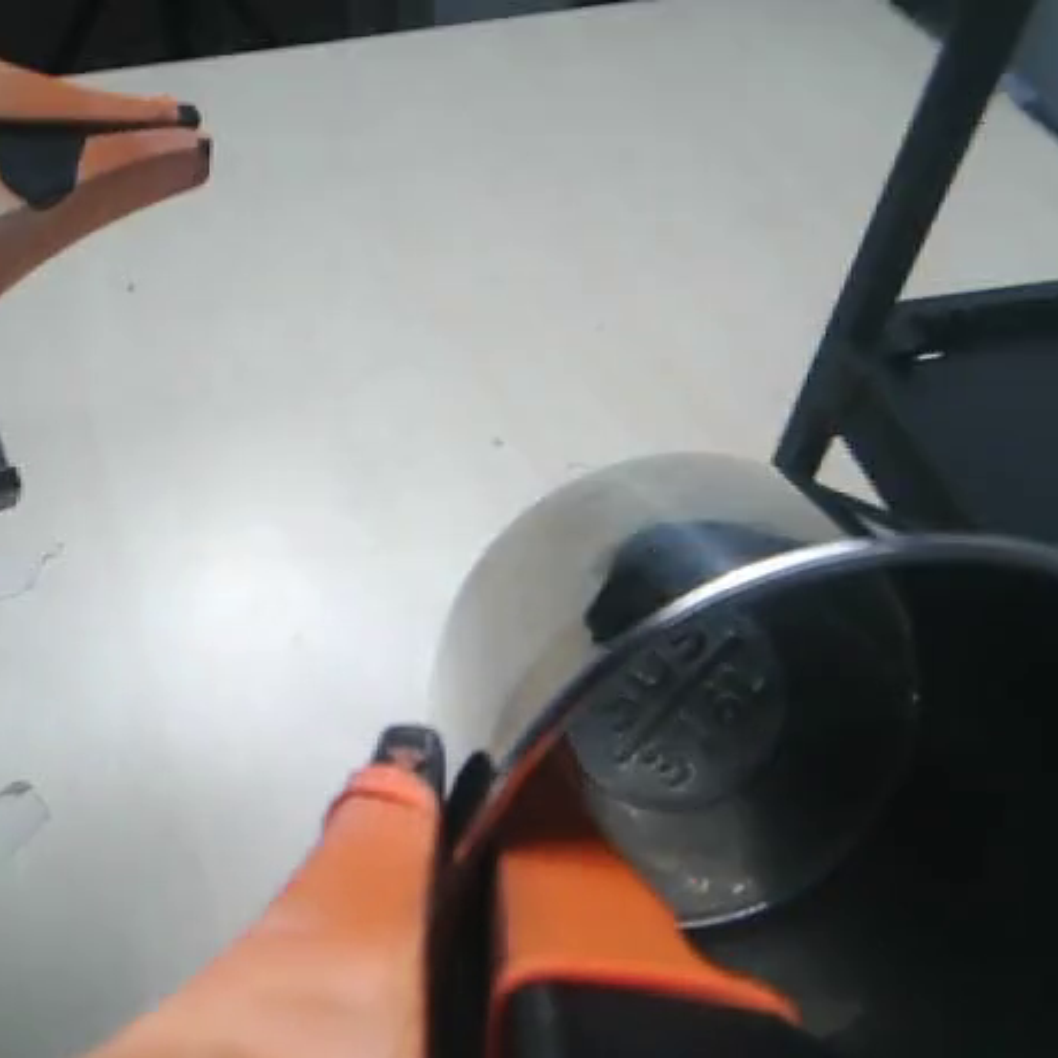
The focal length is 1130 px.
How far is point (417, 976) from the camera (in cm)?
7.3
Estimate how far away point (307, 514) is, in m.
0.477
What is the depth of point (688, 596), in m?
0.090
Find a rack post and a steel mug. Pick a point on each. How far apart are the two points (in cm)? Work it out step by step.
Rack post: at (909, 254), depth ≈ 27.0 cm
Steel mug: at (750, 691), depth ≈ 15.2 cm
Difference in the image plane ≈ 10.7 cm
Depth difference = 27.0 − 15.2 = 11.8 cm
Distance = √(difference in the image plane² + depth difference²) = √(10.7² + 11.8²) = 15.9 cm
